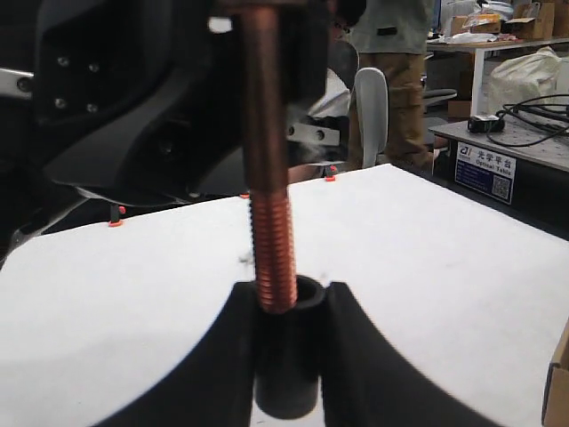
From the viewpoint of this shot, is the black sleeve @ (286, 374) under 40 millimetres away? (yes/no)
No.
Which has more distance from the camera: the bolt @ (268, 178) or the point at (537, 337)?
It would be the point at (537, 337).
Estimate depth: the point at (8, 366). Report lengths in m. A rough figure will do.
The camera is 0.36 metres from the point at (8, 366).
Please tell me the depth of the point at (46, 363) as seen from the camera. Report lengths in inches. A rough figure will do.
Close to 14 inches.
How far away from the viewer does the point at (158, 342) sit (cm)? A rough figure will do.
About 38 centimetres.
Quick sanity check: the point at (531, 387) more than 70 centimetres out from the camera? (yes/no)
No.
